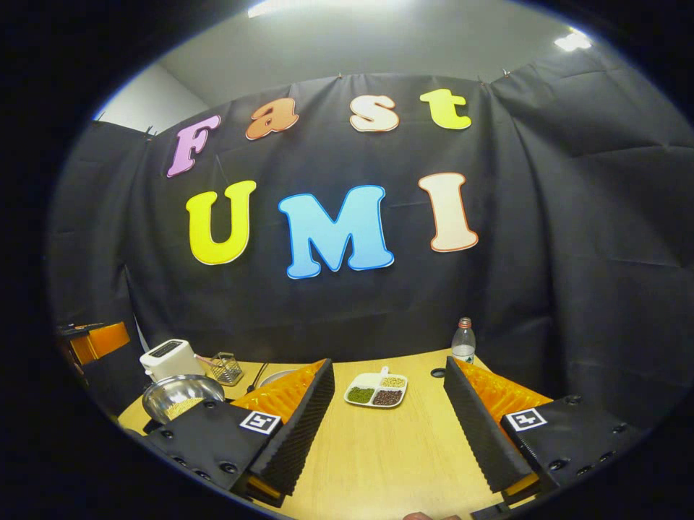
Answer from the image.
Is the surface at (466, 310) less than 50 cm out from the lens? Write 1 for yes and 0 for no.
0

From the camera, how far is the surface at (426, 345)? Reply in plain English.
In camera coordinates, the surface at (426, 345) has a depth of 72 cm.

Now find how far the surface at (447, 307) is from the surface at (325, 291). Reply in plain English.
The surface at (447, 307) lies at a distance from the surface at (325, 291) of about 41 cm.

Now find how far the surface at (353, 224) is from the surface at (550, 197). Reply in plain English.
As the crow flies, the surface at (550, 197) to the surface at (353, 224) is 74 cm.

